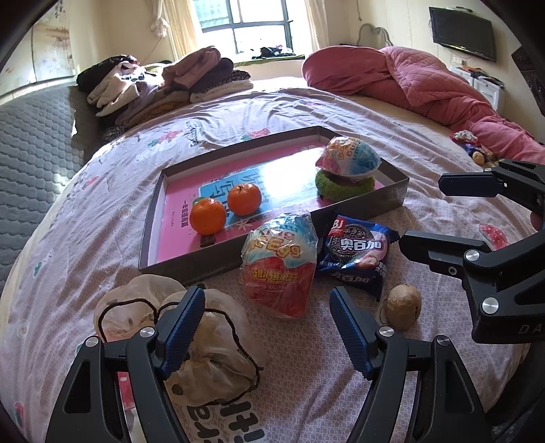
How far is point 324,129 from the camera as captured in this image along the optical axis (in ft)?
1.15

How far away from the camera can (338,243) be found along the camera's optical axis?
0.16 meters

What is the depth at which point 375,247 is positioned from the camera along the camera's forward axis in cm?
15.0

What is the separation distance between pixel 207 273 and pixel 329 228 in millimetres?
116

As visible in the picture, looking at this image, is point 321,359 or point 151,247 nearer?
point 321,359

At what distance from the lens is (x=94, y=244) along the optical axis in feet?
0.79

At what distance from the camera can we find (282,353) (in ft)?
0.44

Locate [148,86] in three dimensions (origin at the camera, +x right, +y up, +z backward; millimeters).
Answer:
(-728, 892, -879)

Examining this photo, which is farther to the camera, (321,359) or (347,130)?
(347,130)

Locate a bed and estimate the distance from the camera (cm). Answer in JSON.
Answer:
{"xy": [102, 191], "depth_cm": 37.2}

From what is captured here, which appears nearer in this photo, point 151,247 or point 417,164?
point 151,247

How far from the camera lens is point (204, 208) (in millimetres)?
211

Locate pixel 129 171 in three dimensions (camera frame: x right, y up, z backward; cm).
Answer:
(-34.0, 15.2, -41.3)

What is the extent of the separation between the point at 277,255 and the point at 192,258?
0.266 ft

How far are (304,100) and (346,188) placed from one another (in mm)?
557

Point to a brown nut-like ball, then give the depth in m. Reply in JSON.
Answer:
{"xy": [404, 307], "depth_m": 0.119}

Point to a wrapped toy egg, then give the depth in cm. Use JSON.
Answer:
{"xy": [279, 268], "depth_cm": 13.1}

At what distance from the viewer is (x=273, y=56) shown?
215.7 cm

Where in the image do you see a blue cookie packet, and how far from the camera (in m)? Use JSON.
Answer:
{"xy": [356, 256], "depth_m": 0.151}

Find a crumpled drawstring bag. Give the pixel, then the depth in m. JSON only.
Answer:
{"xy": [211, 361], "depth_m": 0.109}

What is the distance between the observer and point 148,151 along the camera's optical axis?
1.571 feet

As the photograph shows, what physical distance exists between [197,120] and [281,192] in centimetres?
53.4

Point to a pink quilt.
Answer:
[426,78]
